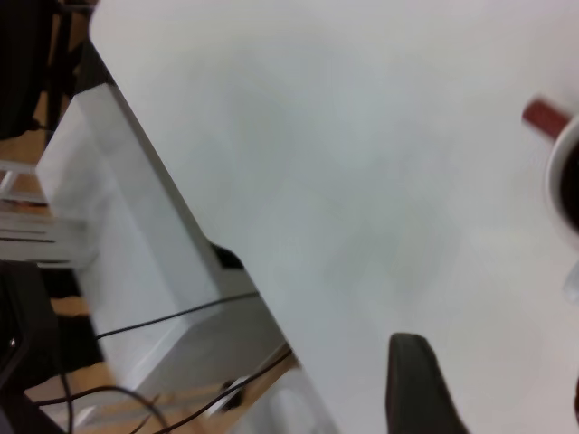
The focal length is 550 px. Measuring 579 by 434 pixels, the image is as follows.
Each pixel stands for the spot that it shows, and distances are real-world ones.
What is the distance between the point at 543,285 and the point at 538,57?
0.158m

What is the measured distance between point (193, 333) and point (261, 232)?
585 millimetres

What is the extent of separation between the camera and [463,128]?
41.9cm

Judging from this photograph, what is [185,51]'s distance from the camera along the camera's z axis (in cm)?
64.1

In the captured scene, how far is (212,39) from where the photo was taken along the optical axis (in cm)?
61.1

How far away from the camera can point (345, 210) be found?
1.588 feet

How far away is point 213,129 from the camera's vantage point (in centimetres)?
60.0

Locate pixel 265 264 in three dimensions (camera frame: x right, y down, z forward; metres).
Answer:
(-0.019, 0.042, 0.540)

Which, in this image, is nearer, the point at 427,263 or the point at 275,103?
the point at 427,263

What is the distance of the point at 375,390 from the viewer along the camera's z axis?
45.5cm

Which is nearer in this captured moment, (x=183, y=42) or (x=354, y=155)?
(x=354, y=155)

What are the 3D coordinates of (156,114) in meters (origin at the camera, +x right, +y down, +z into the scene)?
(-0.154, -0.130, 0.668)

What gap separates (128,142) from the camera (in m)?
1.278

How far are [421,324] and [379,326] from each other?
3.7 cm

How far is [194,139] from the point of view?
0.620 m

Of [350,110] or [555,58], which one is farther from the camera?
[350,110]

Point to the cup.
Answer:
(566, 181)

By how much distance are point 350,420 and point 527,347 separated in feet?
0.533
